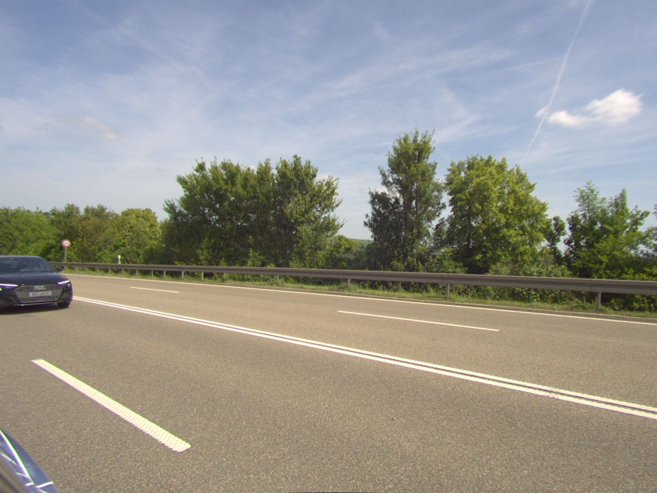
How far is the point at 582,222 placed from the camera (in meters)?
13.9

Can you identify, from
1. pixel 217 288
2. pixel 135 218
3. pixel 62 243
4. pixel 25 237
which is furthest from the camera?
pixel 135 218

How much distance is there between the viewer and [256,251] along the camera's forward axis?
24.4m

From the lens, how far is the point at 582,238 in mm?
13031

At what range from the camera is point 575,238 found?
13.9 m

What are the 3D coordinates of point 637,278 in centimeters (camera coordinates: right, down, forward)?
(858, 86, 1120)

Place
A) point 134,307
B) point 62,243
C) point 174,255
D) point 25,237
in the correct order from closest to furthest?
point 134,307, point 174,255, point 62,243, point 25,237

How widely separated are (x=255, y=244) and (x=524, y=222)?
14.2 meters

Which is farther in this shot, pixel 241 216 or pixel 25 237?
pixel 25 237

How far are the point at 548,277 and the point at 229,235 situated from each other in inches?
770

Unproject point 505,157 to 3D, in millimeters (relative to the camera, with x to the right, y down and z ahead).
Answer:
(6988, -3411, 16024)

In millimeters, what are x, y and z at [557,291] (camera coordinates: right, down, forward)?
(7172, 1372, 12726)

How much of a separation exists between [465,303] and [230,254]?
1664cm

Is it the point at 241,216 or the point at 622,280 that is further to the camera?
the point at 241,216

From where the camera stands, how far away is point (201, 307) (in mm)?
11352

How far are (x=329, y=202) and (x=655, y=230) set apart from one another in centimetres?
1503

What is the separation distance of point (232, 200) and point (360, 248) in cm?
1132

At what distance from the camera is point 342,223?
76.5 feet

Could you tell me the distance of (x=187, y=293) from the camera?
15901 mm

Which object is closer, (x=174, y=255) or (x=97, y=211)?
(x=174, y=255)

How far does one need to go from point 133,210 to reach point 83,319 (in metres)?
53.6

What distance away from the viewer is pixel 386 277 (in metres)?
14.1

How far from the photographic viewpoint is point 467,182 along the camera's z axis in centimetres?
1718
